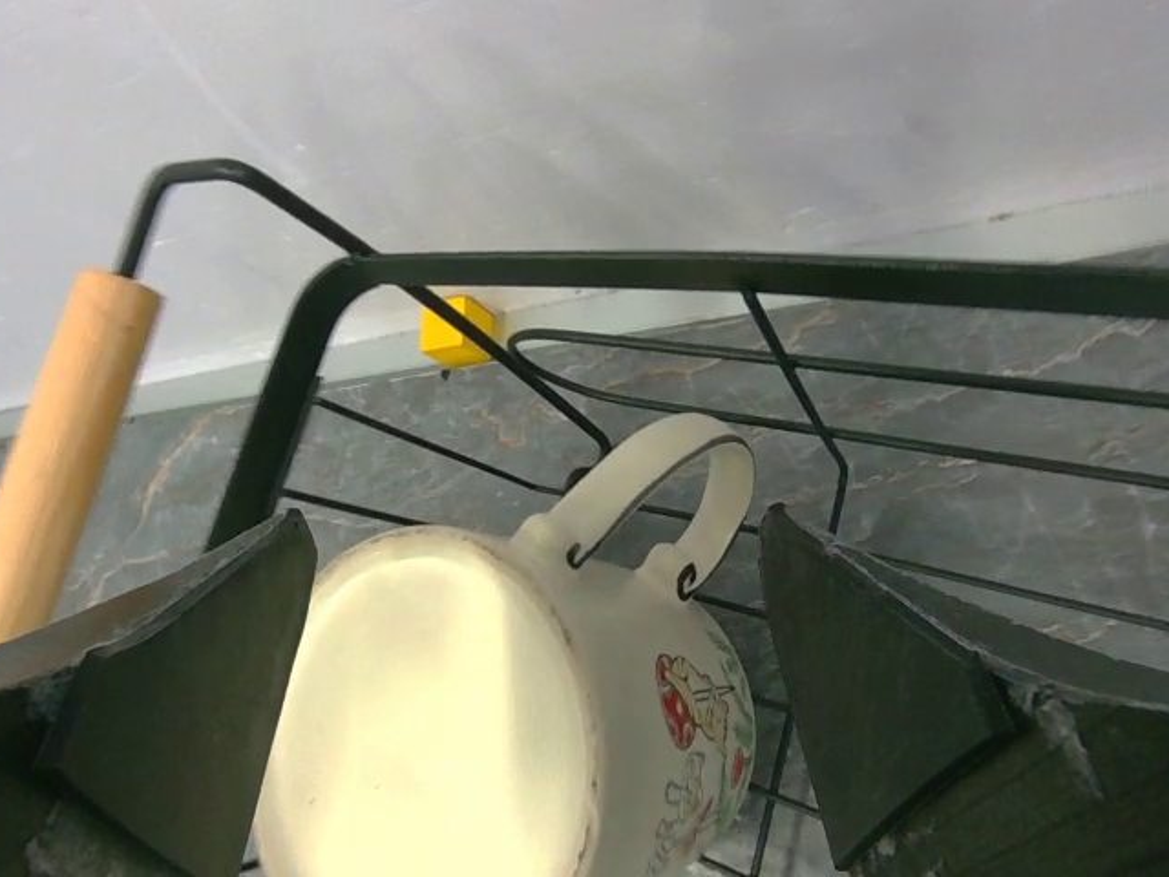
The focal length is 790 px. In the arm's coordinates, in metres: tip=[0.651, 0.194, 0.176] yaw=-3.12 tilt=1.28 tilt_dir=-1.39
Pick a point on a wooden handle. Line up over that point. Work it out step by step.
Wooden handle: pixel (37, 512)
Where the gripper would land: (692, 599)
Error right in the image ≈ -0.099 m
Error up in the image ≈ 0.007 m
Image right, in the arm's axes = (cos(yaw), sin(yaw)) = (cos(-3.12), sin(-3.12)) = (-1.000, -0.022)
Image up, in the arm's axes = (-sin(yaw), cos(yaw)) = (0.022, -1.000)
Move = error right × image right + error up × image up = -0.099 × (-1.000, -0.022) + 0.007 × (0.022, -1.000) = (0.099, -0.005) m
Target = tip + move = (0.651, 0.194) + (0.099, -0.005) = (0.750, 0.189) m
Distance to move = √(0.099² + (-0.005)²) = 0.099 m
Lined up to begin with (within 0.02 m)? 0.099 ≥ 0.02, so no
